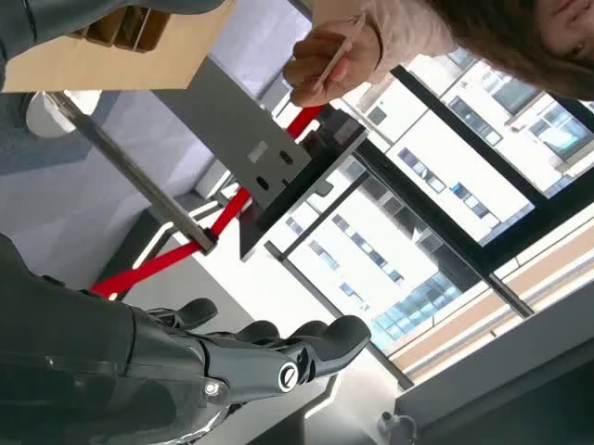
Q: Need depth of the spot at (x=200, y=185) from the camera.
A: It's roughly 4.12 m from the lens.
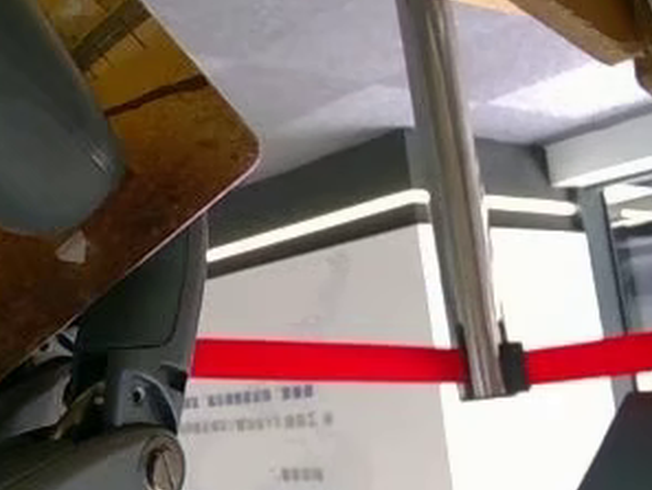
Q: Need depth of the spot at (x=310, y=82) from the camera.
A: It's roughly 2.79 m from the lens.
